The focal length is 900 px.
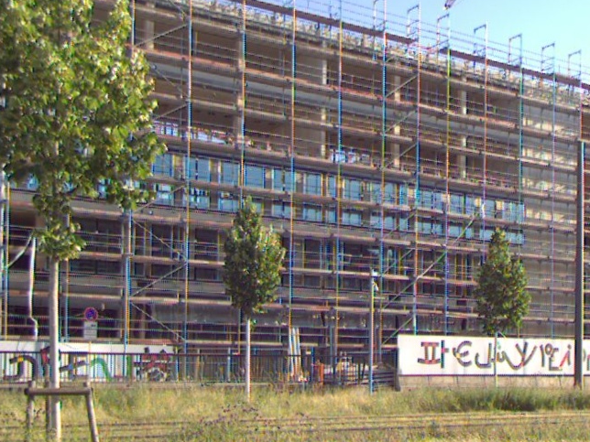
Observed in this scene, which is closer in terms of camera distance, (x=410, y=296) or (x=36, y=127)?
(x=36, y=127)

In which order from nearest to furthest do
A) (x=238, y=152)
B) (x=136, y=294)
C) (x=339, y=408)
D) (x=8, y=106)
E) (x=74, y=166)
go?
(x=8, y=106) → (x=74, y=166) → (x=339, y=408) → (x=136, y=294) → (x=238, y=152)

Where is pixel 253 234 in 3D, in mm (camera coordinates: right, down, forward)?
(-1245, 443, 27837)

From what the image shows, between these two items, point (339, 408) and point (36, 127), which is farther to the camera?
point (339, 408)

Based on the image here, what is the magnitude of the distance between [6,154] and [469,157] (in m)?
59.1

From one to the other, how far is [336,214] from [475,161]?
16397mm

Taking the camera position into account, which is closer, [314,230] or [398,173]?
[314,230]

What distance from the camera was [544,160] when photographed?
61375mm

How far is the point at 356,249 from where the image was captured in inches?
2146

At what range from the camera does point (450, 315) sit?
2265 inches

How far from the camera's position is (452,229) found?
58.3 m

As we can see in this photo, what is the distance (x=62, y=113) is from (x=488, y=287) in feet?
81.2

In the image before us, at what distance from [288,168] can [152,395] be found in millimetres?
27854

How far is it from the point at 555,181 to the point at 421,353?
72.9 ft

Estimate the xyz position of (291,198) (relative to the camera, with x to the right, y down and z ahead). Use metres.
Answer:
(-0.12, -1.21, 52.63)

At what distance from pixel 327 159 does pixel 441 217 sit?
8487mm

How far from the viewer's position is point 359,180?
55236 mm

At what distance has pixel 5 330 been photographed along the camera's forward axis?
4204cm

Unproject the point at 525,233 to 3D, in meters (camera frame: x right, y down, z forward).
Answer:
(15.99, 0.85, 62.07)

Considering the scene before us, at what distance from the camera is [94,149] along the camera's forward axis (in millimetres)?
9476

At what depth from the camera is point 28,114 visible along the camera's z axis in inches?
357

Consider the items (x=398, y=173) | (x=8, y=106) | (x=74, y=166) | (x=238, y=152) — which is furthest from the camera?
(x=398, y=173)

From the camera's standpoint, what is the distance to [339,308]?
175 feet
